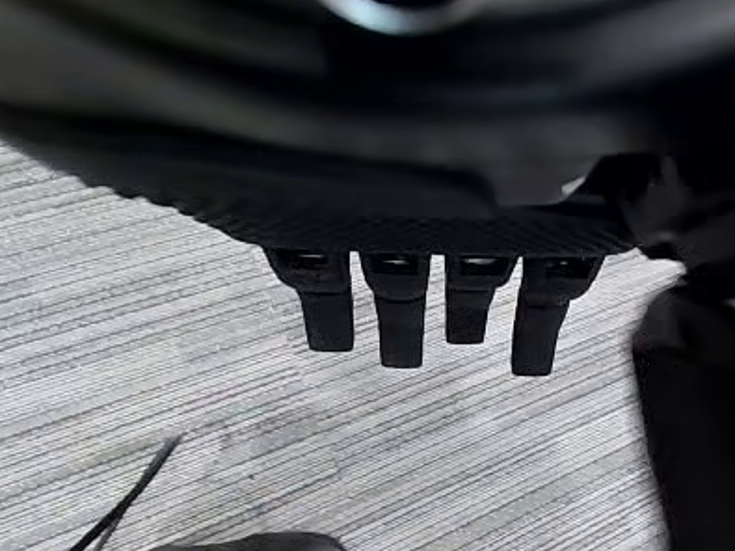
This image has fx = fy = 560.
In the comparison between the spot at pixel (x=17, y=337) and the spot at pixel (x=505, y=207), the closer to the camera is the spot at pixel (x=505, y=207).
From the lens, the spot at pixel (x=267, y=304) is about sixty-one centimetres away.
From the lens, the spot at pixel (x=328, y=0) is about five centimetres away.
Measured from the camera, the closer of the spot at pixel (x=704, y=419) and the spot at pixel (x=15, y=533) is the spot at pixel (x=704, y=419).
